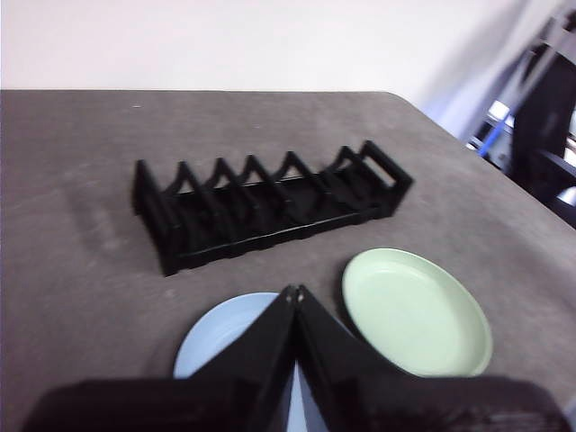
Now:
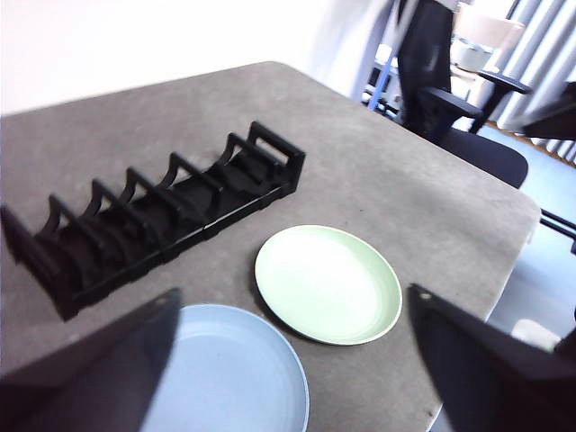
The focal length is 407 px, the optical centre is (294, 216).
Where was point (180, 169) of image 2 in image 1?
[290, 169]
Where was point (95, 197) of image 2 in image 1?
[216, 173]
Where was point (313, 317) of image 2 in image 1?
[393, 341]
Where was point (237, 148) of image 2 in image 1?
[346, 161]
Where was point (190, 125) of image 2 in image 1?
[303, 133]
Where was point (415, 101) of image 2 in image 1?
[524, 161]
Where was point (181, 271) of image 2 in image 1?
[273, 261]
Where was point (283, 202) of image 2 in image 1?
[378, 223]
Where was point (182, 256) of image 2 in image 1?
[276, 247]
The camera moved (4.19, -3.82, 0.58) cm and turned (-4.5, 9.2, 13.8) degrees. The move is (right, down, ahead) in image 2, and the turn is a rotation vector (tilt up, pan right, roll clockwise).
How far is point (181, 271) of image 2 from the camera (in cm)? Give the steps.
Same point in image 1: (273, 261)
Lens distortion: small
Corrected for the turn = (273, 261) rotated by (4.5, -9.2, -13.8) degrees = (215, 241)
Parallax in x = 215 - 181 = 34 px
Pixels from centre = 215 - 294 = -79 px
Depth = (focal length * move right - pixels from centre * move ahead) / parallax = (407 * 4.19 - (-79) * 0.58) / 34 = (1705.33 - (-45.82)) / 34 = 1751.15 / 34 = 51.5 cm
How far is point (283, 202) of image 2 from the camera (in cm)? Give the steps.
Same point in image 1: (378, 223)
Lens distortion: small
Corrected for the turn = (378, 223) rotated by (4.5, -9.2, -13.8) degrees = (308, 179)
Parallax in x = 308 - 283 = 25 px
Pixels from centre = 308 - 294 = 14 px
Depth = (focal length * move right - pixels from centre * move ahead) / parallax = (407 * 4.19 - 14 * 0.58) / 25 = (1705.33 - 8.12) / 25 = 1697.21 / 25 = 67.9 cm
